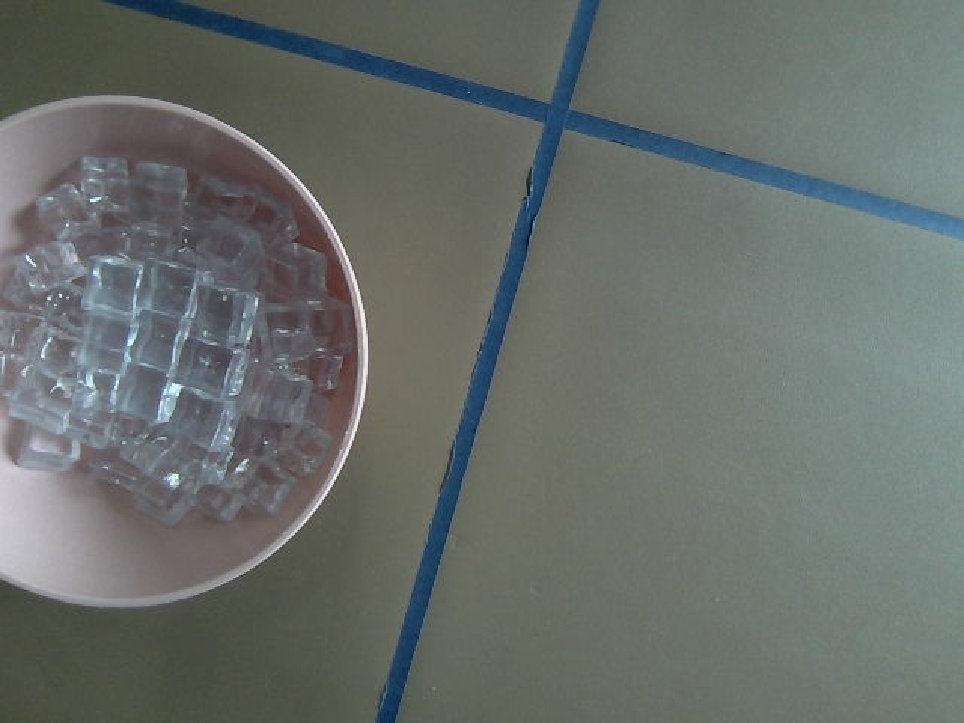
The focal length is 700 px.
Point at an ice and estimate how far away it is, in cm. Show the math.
Position in the image: (51, 452)
Edges: (44, 469), (53, 434)
Size in pixels = √((53 − 44)² + (469 − 434)²) = 36 px
Actual size ≈ 1.8 cm
Depth = focal length × actual size / size in pixels = 700 × 1.8 / 36 = 35.0 cm
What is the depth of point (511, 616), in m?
0.372
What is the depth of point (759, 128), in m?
0.362
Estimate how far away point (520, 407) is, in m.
0.368
